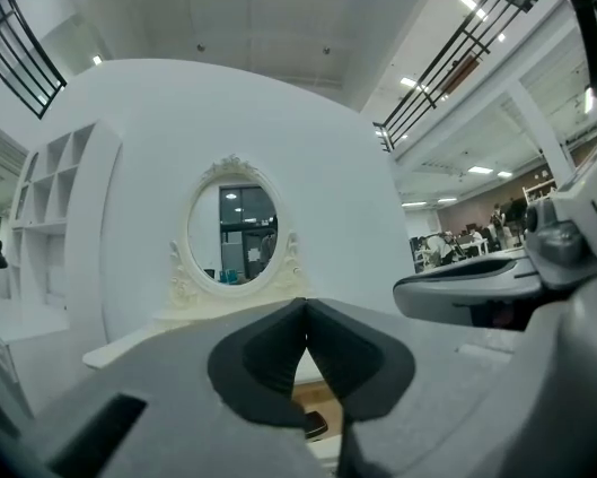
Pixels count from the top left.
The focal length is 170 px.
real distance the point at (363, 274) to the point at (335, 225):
31.0cm.
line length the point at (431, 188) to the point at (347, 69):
370.9cm.
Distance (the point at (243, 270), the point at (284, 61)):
438.3cm.
